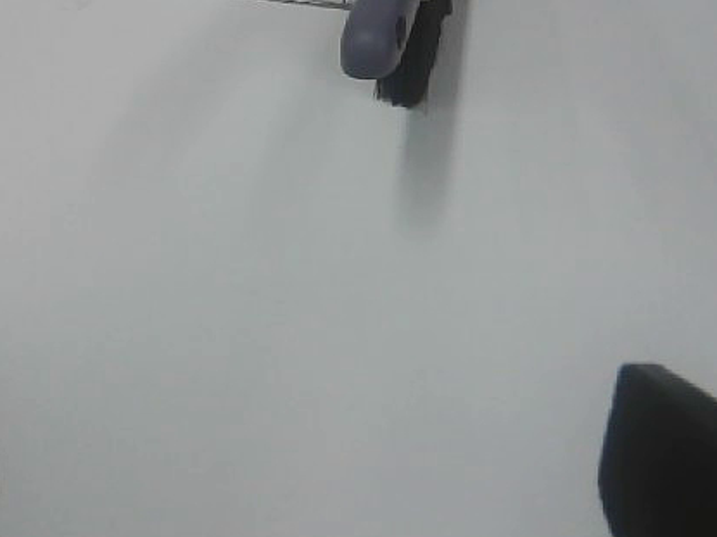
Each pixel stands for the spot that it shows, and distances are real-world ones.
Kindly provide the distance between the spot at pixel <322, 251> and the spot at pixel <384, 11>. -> About 13.8 cm.
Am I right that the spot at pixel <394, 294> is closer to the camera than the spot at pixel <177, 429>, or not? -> No.
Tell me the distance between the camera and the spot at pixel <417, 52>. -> About 54.5 cm.
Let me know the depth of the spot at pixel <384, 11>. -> About 40.0 cm.
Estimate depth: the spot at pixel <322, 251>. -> About 47.4 cm.
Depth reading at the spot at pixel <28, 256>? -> About 45.4 cm.
